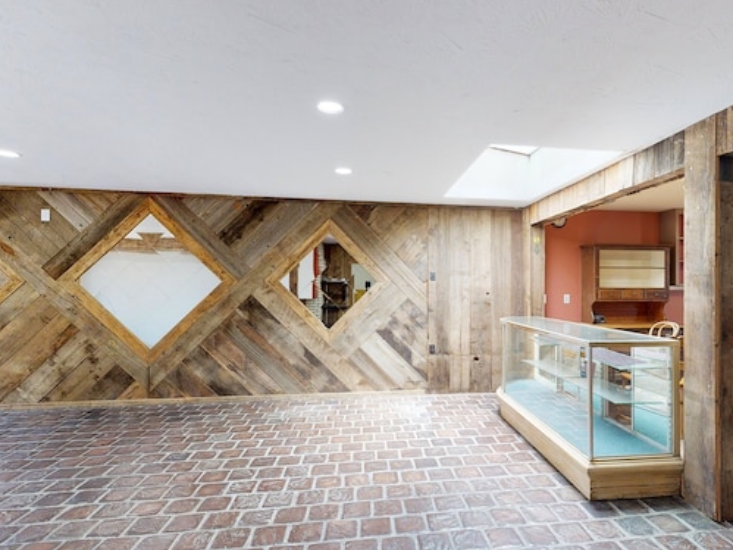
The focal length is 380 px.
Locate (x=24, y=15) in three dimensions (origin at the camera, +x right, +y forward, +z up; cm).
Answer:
(-127, 153, 97)

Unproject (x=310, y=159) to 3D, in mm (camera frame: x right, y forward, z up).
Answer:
(-443, 3171, 941)

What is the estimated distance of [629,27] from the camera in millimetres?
1435

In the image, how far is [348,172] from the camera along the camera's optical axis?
3.50 meters

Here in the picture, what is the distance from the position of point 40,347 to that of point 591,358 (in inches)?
212

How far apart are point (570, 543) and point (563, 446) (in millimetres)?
777

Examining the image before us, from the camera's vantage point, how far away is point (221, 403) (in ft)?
14.3

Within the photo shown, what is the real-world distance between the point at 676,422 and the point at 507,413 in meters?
1.43

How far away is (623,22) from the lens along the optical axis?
1.41 meters

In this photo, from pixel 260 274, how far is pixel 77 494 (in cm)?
253

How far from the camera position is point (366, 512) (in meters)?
2.20

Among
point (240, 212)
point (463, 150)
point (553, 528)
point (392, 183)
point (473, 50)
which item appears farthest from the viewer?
point (240, 212)

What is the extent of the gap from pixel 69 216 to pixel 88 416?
7.07ft

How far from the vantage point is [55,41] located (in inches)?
66.6

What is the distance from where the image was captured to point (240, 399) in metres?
4.45

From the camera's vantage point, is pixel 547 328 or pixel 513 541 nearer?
pixel 513 541

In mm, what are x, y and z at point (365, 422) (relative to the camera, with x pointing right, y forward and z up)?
(0, 3666, -1440)

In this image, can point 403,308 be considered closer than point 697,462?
No

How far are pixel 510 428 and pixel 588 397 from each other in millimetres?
1204

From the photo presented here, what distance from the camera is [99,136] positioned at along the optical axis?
2776mm

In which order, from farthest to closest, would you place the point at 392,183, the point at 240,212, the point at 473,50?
the point at 240,212 > the point at 392,183 > the point at 473,50

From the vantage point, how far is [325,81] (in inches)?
76.3
